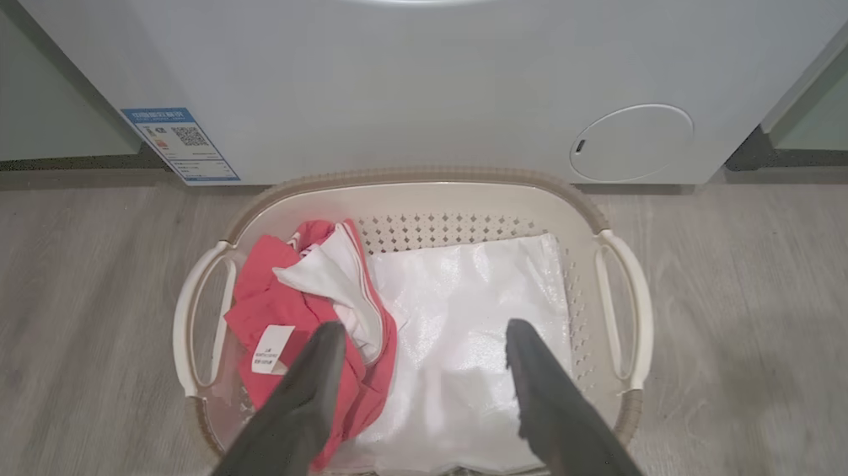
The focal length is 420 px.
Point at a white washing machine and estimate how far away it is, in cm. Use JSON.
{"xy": [274, 86], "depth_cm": 35.6}
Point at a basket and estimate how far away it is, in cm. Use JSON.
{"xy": [416, 208], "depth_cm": 36.7}
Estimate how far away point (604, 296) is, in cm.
30.6
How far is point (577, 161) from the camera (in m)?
0.438
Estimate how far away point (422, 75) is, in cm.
34.1
